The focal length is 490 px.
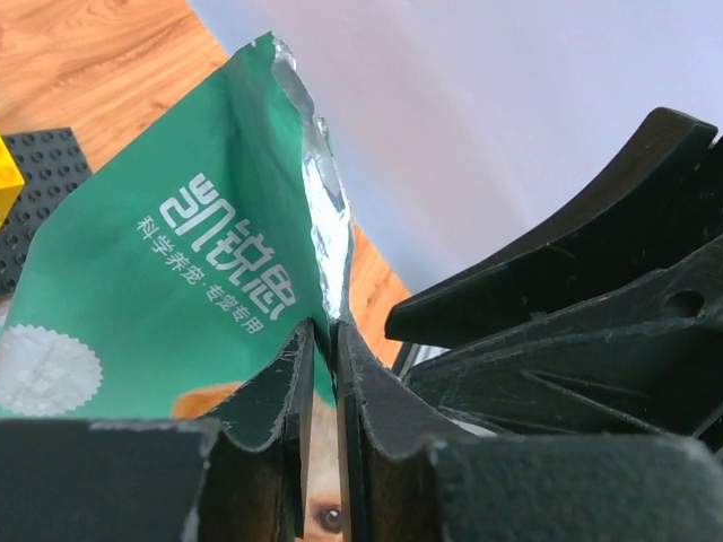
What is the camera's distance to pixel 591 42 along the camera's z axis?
0.51m

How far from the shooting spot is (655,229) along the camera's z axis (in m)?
0.17

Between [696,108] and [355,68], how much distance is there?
1.225 ft

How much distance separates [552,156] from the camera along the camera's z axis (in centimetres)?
60.1

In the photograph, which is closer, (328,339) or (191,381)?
(328,339)

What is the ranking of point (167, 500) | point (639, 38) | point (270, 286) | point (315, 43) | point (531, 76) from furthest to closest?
point (315, 43) > point (531, 76) > point (639, 38) > point (270, 286) > point (167, 500)

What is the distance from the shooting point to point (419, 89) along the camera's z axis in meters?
0.60

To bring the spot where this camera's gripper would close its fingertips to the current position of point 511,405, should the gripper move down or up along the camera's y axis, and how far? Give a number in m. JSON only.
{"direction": "down", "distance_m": 0.023}

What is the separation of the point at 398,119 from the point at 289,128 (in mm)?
541

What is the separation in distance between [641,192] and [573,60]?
436mm

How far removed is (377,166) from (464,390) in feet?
1.88

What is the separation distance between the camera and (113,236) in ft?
0.48

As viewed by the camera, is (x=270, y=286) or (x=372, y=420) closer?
(x=372, y=420)

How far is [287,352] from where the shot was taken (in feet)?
0.38

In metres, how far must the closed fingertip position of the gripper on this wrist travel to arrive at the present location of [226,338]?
0.04

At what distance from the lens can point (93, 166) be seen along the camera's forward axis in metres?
0.44

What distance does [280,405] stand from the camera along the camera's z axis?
3.28 inches

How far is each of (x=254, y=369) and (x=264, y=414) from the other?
4.09 inches

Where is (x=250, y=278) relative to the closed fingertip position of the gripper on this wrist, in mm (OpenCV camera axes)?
(-26, -16, 10)

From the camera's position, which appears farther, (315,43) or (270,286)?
(315,43)

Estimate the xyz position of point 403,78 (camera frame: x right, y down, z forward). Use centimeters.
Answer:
(5.0, -23.5, 60.0)

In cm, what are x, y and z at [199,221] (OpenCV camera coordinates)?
(-5.0, -1.5, 14.8)

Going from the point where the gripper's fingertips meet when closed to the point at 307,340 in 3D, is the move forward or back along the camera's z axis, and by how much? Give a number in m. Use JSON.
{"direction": "back", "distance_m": 0.024}

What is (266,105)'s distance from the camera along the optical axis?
123mm

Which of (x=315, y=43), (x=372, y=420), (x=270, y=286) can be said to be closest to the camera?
(x=372, y=420)

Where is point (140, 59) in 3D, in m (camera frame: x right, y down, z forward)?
(-0.241, -0.230, 0.514)

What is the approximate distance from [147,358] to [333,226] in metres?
0.09
